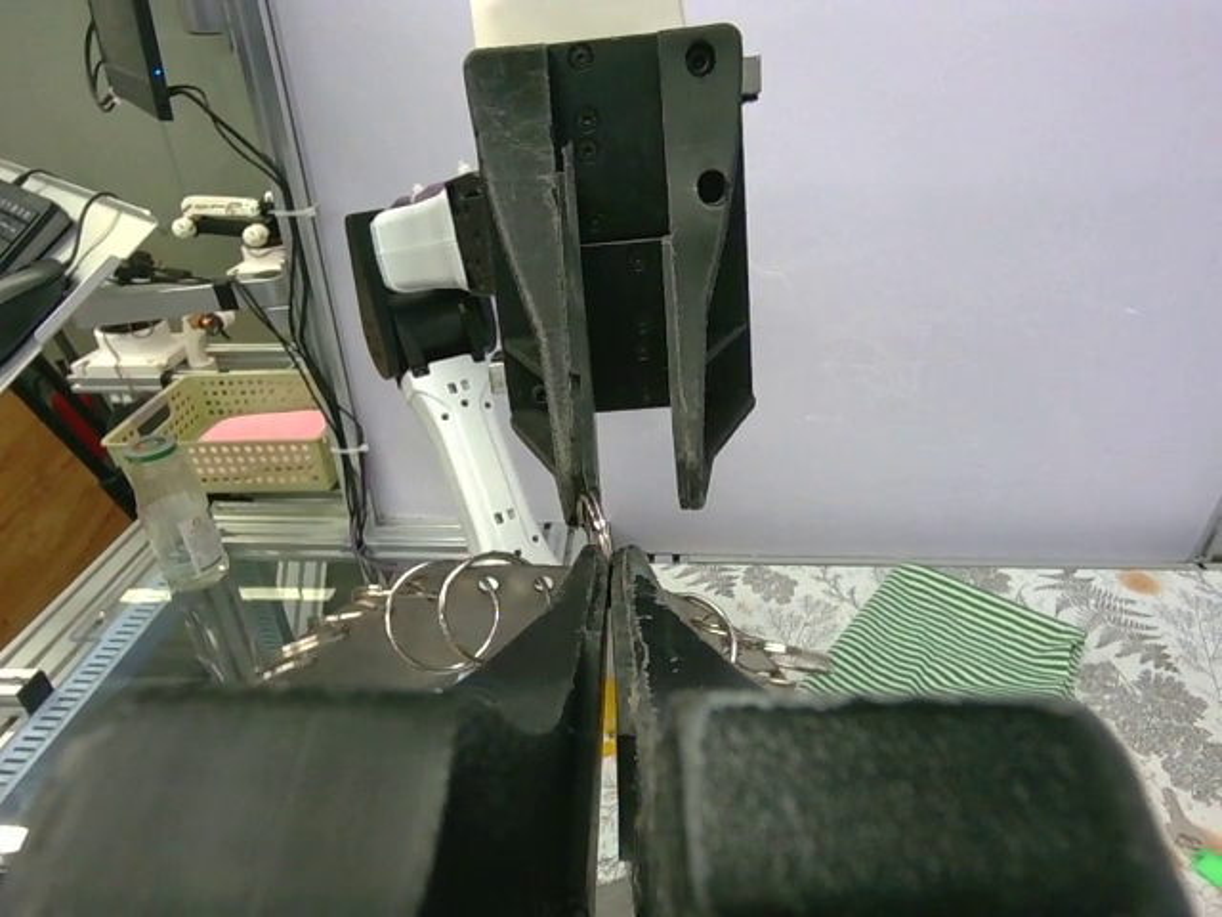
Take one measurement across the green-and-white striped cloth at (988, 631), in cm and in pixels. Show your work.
Real span ~ 22.2 cm
Opposite edges: (847, 630), (1084, 632)
Apparent span = sqrt((1084 - 847)**2 + (632 - 630)**2) = 237 px
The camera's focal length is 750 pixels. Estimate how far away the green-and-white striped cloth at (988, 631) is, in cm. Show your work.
Distance from the camera = focal length * real span / apparent span = 750 * 22.2 / 237 = 70.3 cm
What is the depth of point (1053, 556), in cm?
90.2
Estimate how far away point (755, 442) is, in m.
0.843
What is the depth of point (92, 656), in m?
0.722
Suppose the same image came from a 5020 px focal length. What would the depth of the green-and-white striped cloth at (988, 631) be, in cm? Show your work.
Distance from the camera = focal length * real span / apparent span = 5020 * 22.2 / 237 = 470.2 cm
